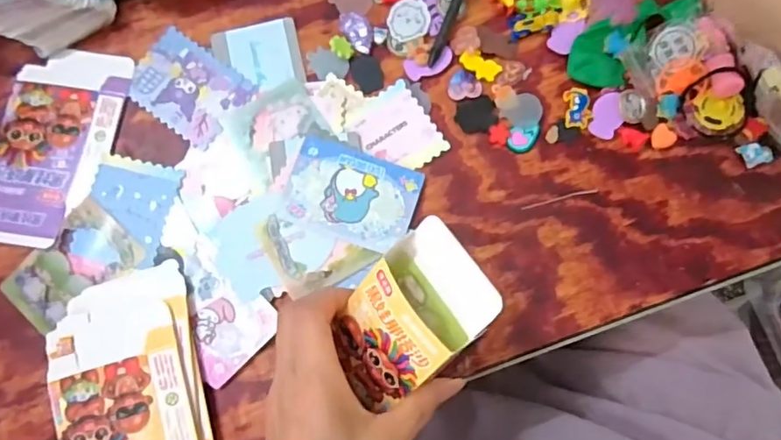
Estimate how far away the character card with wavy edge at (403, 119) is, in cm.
41.5
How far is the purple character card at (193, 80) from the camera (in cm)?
42.2
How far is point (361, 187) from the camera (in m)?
0.398
